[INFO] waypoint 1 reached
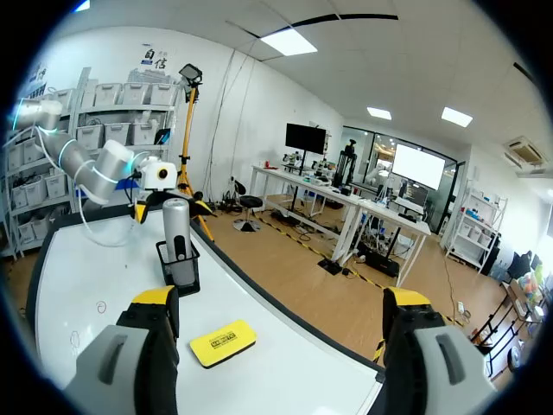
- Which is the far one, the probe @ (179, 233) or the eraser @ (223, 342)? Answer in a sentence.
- It would be the probe.
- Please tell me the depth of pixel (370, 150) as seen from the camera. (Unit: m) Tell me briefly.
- Estimated at 5.05 metres.
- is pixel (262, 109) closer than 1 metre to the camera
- Nope
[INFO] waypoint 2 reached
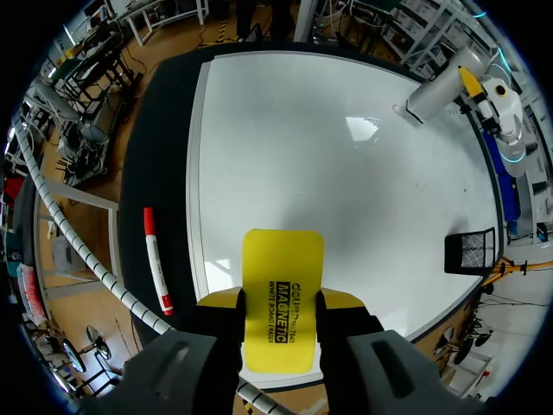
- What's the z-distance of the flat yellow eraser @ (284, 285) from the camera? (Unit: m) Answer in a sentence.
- I'd say 0.10 metres.
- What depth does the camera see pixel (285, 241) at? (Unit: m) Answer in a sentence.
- I'd estimate 0.11 metres.
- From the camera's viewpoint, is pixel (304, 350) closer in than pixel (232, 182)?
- Yep
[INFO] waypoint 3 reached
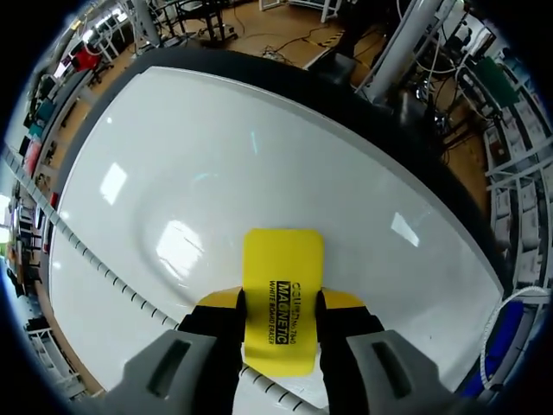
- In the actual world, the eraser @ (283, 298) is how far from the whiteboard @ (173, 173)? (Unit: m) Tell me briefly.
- Estimated: 0.14 metres.
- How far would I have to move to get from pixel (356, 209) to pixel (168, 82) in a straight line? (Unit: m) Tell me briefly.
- About 0.28 metres, straight-line.
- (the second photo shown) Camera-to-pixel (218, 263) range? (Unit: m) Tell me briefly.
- 0.20 metres.
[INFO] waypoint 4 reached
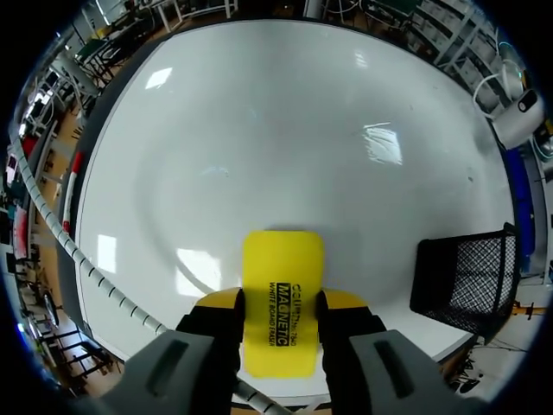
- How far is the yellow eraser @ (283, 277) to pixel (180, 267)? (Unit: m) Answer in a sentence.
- It comes to 0.09 metres.
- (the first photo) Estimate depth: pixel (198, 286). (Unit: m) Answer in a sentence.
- It's roughly 0.33 metres from the lens.
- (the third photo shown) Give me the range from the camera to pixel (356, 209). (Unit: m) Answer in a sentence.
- It's about 0.14 metres away.
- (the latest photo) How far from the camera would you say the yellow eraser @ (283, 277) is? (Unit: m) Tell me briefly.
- Roughly 0.11 metres from the viewpoint.
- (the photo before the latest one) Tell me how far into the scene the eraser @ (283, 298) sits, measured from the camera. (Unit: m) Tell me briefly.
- 0.10 metres, roughly.
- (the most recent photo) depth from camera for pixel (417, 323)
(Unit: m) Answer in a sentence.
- Pixel (417, 323) sits about 0.12 metres away.
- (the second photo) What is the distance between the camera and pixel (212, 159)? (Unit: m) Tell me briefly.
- 0.22 metres from the camera.
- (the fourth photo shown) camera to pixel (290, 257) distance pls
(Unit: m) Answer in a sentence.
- Pixel (290, 257) sits about 0.11 metres away.
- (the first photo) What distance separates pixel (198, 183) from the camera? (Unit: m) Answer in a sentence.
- I'd estimate 2.52 metres.
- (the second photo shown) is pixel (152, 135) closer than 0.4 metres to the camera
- Yep
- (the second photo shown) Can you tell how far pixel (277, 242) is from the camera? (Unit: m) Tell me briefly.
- Roughly 0.11 metres.
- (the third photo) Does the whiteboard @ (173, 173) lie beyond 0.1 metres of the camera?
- Yep
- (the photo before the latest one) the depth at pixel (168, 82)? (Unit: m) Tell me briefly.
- Depth: 0.17 metres.
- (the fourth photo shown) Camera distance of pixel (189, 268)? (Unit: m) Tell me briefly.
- Depth: 0.13 metres.
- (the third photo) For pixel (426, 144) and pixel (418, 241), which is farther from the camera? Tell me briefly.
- Pixel (426, 144).
